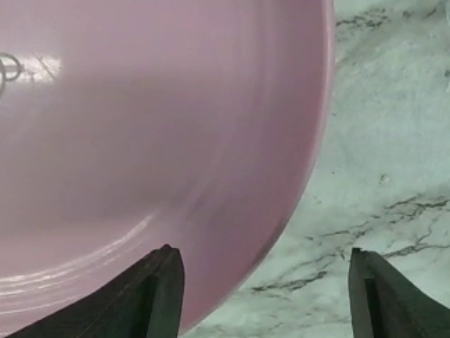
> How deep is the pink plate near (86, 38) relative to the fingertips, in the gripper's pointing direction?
roughly 4 centimetres
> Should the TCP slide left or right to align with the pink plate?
left
